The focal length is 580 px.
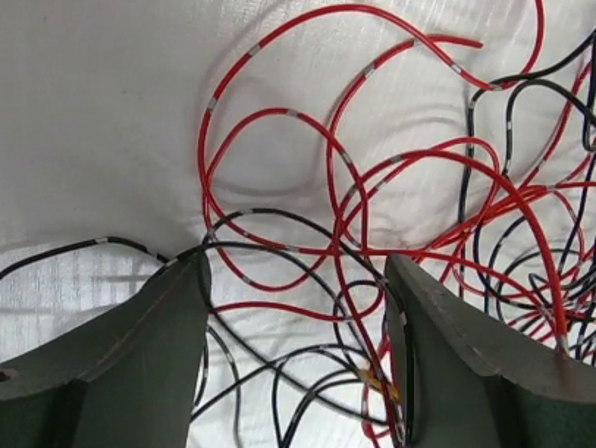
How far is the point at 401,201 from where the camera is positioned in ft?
0.53

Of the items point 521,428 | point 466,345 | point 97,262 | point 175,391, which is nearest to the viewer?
point 521,428

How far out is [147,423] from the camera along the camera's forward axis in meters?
0.09

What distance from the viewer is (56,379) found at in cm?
7.2

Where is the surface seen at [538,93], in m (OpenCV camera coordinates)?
(0.066, -0.036, 0.158)

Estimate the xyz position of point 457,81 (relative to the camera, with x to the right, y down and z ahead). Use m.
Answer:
(0.040, -0.037, 0.147)

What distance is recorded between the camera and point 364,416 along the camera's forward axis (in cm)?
21.1

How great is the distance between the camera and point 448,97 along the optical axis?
0.15m

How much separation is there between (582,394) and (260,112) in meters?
0.09

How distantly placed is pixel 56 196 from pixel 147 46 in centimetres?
3.9

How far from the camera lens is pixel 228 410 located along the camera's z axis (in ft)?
0.60

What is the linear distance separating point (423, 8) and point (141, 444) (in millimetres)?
109

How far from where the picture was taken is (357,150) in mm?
148

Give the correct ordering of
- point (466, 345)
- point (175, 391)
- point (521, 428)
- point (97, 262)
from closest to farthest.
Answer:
point (521, 428), point (466, 345), point (175, 391), point (97, 262)

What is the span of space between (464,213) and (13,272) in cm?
12.4

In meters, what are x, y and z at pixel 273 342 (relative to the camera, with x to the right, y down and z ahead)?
(-0.008, 0.036, 0.173)

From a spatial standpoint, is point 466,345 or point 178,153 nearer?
point 466,345

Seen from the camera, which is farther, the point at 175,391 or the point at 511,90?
the point at 511,90

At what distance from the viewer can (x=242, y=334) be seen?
0.545 feet

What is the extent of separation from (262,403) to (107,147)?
0.10 meters

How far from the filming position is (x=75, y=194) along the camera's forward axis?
126 mm

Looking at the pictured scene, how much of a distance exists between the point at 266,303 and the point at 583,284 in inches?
4.64

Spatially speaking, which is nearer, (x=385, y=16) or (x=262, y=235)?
(x=385, y=16)
